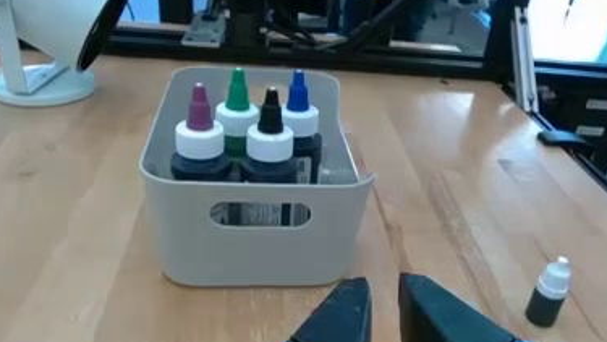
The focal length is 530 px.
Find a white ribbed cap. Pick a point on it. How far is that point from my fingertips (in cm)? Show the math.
Where the fingertips would meet: pixel (379, 288), depth ≈ 11.0 cm
White ribbed cap: pixel (271, 148), depth ≈ 30.0 cm
Forward = object depth - fingertip depth = 30.0 - 11.0 = 19.0 cm
Right of the fingertips ≈ -4.4 cm
Down from the fingertips ≈ -4.7 cm
Total distance = sqrt(forward^2 + right^2 + down^2) = sqrt(19.0^2 + (-4.4)^2 + (-4.7)^2) = 20.1 cm
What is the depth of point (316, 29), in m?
0.797
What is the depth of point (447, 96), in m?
0.689
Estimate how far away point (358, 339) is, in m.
0.076
